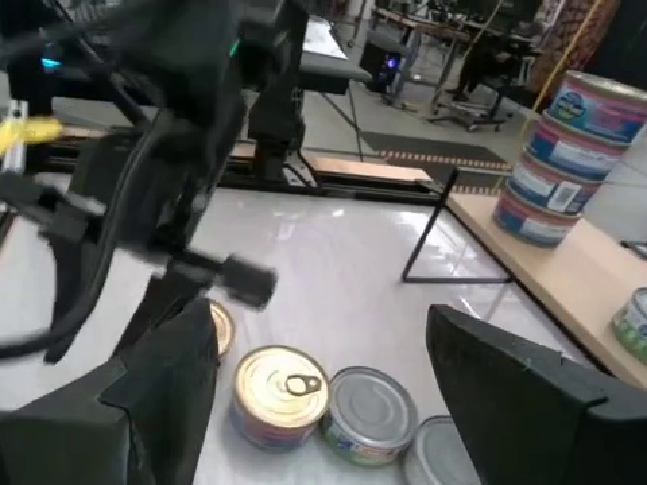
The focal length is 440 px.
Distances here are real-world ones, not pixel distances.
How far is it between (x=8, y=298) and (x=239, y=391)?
0.875 feet

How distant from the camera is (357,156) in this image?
340.0cm

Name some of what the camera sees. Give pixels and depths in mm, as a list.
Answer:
- gold-lidded can [281, 392]: 371 mm

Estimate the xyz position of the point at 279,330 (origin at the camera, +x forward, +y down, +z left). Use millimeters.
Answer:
(490, 100, 51)

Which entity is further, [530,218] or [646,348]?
[530,218]

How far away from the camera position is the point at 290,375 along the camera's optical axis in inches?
15.28

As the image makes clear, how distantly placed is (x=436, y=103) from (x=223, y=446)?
5.148 meters

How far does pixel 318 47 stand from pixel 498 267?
0.740 m

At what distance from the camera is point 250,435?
0.356 m

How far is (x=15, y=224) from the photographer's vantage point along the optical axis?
506 mm

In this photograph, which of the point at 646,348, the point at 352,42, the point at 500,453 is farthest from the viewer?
the point at 352,42

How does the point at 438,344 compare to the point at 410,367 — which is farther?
the point at 410,367

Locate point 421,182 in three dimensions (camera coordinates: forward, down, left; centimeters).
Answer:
(92.8, -12.6, -20.2)

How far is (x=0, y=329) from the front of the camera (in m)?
0.385

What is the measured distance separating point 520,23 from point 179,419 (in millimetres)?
5716

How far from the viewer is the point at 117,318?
435mm

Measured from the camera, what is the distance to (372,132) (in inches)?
157.08

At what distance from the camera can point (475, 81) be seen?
198.09 inches
